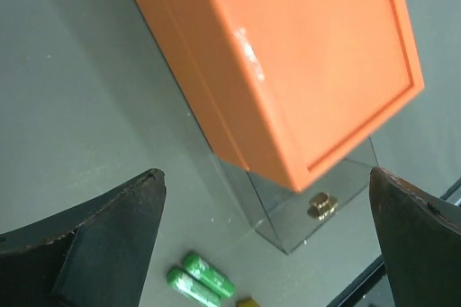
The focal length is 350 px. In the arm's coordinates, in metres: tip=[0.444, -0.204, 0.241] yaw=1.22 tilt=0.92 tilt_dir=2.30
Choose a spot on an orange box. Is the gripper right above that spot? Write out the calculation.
Orange box: at (277, 15)
Going straight down, the gripper lands at: (146, 134)
Error right in the image ~ 0.054 m
Error up in the image ~ 0.088 m
Image right, in the arm's axes = (cos(yaw), sin(yaw)) = (cos(1.22), sin(1.22)) = (0.344, 0.939)
Image up, in the arm's axes = (-sin(yaw), cos(yaw)) = (-0.939, 0.344)
Move = error right * image right + error up * image up = 0.054 * (0.344, 0.939) + 0.088 * (-0.939, 0.344) = (-0.064, 0.081) m
Goal = tip + move = (0.444, -0.204) + (-0.064, 0.081) = (0.380, -0.123) m
Length of the move = sqrt((-0.064)**2 + 0.081**2) = 0.103 m
Lined up (within 0.02 m)? 0.103 >= 0.02, so no
